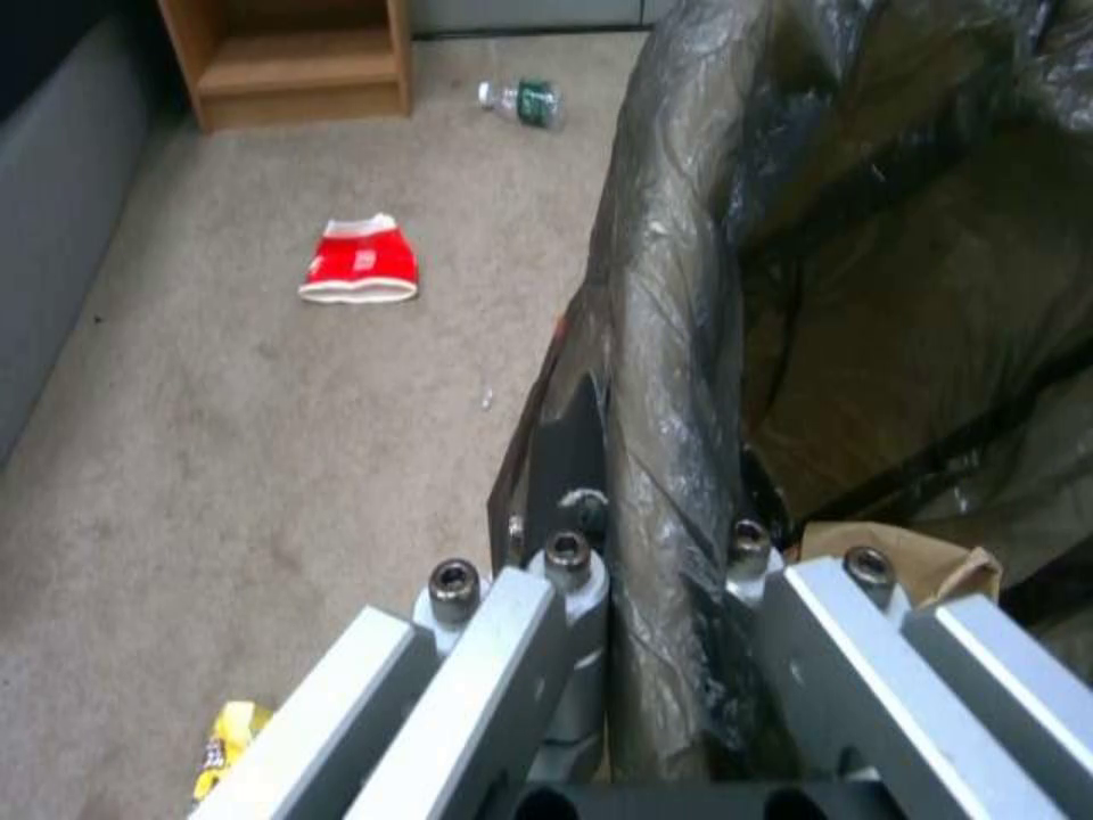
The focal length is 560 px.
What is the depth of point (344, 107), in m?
1.057
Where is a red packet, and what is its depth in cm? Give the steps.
Pixel: (362, 265)
Edges: (313, 259), (414, 259)
Span in pixels = 414 - 313 = 101 px
Real span ≈ 14.3 cm
Depth = focal length * real span / span in pixels = 560 * 14.3 / 101 = 79.3 cm
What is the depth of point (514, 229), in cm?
86.1
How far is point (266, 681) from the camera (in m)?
0.481
